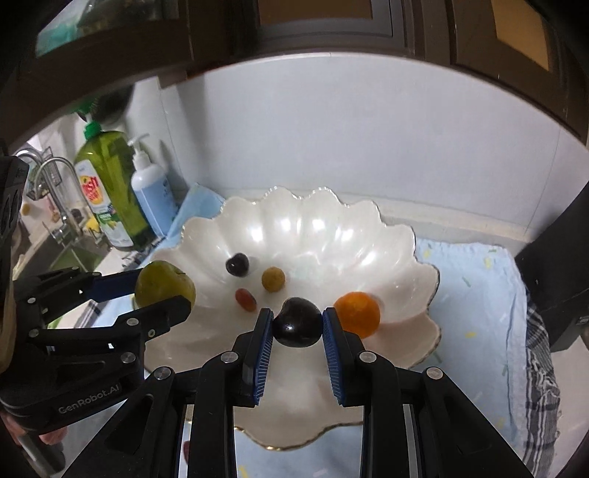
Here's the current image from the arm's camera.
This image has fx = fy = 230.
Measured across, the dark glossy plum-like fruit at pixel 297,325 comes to 25 millimetres.
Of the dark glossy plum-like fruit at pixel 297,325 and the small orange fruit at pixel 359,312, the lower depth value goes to the dark glossy plum-like fruit.
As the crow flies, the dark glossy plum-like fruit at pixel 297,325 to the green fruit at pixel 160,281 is 98 millimetres.
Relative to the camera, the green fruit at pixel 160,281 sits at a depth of 134 millimetres.
